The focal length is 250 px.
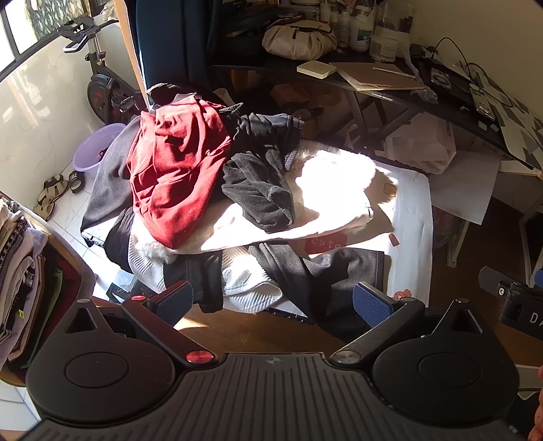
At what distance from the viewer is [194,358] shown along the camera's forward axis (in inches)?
2.37

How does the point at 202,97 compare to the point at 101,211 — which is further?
the point at 202,97

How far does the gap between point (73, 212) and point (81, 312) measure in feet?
5.456

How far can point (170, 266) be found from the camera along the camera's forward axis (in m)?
0.523

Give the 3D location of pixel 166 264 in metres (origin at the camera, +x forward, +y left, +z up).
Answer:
(0.521, 0.235, -0.091)

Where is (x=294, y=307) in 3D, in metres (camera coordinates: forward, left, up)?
(0.491, -0.042, -0.170)

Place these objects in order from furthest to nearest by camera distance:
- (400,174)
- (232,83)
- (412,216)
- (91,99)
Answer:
(91,99)
(232,83)
(400,174)
(412,216)

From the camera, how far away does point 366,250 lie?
0.549m

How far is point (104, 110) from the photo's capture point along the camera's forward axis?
4.504 feet

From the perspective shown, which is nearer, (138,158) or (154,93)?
(138,158)

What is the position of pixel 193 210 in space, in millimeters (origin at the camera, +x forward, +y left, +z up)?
(518, 169, 26)

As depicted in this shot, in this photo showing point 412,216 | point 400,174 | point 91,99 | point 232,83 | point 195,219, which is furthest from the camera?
point 91,99

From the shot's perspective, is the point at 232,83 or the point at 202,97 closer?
the point at 202,97

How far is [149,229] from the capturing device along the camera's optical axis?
1.731 feet

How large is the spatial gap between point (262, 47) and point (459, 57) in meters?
0.869

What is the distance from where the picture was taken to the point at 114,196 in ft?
2.013

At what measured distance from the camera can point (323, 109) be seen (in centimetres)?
110.2

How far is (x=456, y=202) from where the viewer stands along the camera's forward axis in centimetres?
83.4

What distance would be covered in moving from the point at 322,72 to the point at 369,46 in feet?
1.113

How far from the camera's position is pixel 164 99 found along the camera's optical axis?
67.9cm

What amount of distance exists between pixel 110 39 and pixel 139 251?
5.181ft

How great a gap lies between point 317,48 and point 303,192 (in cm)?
43.5

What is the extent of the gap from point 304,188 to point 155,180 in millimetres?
359
